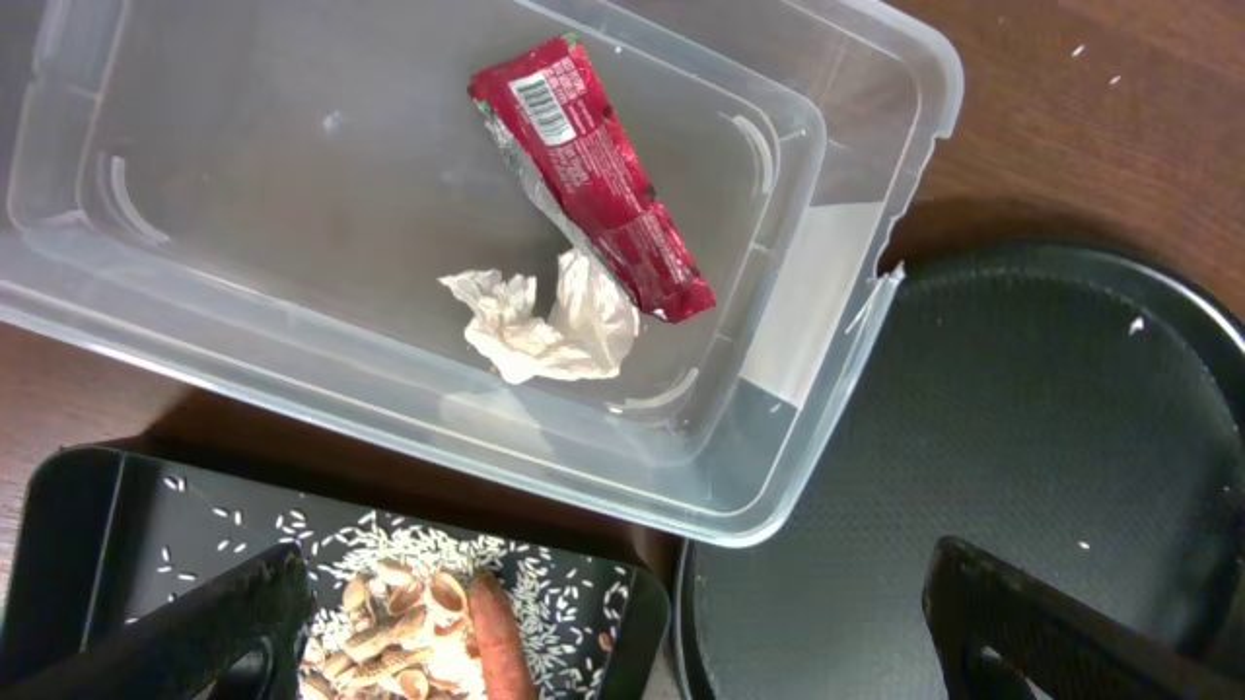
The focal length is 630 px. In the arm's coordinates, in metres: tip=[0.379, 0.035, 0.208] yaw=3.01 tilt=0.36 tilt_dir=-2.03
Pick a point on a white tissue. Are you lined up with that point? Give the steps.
White tissue: pixel (569, 349)
Going straight down, the gripper lands at: (572, 380)
Gap right in the picture ≈ -0.002 m
Gap up in the picture ≈ 0.014 m
Picture right, in the arm's axes = (cos(yaw), sin(yaw)) = (cos(3.01), sin(3.01)) = (-0.991, 0.131)
Picture up, in the arm's axes = (-sin(yaw), cos(yaw)) = (-0.131, -0.991)
Move = gap right * picture right + gap up * picture up = -0.002 * (-0.991, 0.131) + 0.014 * (-0.131, -0.991) = (0.000, -0.014) m
Target = tip + move = (0.379, 0.035) + (0.000, -0.014) = (0.379, 0.021) m
Length of the move = sqrt(0.000^2 + (-0.014)^2) = 0.014 m
Lined up (within 0.02 m)? 0.014 < 0.02, so yes
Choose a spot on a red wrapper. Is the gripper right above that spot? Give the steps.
Red wrapper: pixel (541, 100)
Going straight down, the gripper lands at: (572, 380)
Gap right in the picture ≈ -0.013 m
Gap up in the picture ≈ 0.120 m
Picture right, in the arm's axes = (cos(yaw), sin(yaw)) = (cos(3.01), sin(3.01)) = (-0.991, 0.131)
Picture up, in the arm's axes = (-sin(yaw), cos(yaw)) = (-0.131, -0.991)
Move = gap right * picture right + gap up * picture up = -0.013 * (-0.991, 0.131) + 0.120 * (-0.131, -0.991) = (-0.003, -0.121) m
Target = tip + move = (0.379, 0.035) + (-0.003, -0.121) = (0.376, -0.086) m
Length of the move = sqrt((-0.003)^2 + (-0.121)^2) = 0.121 m
Lined up (within 0.02 m)? 0.121 >= 0.02, so no
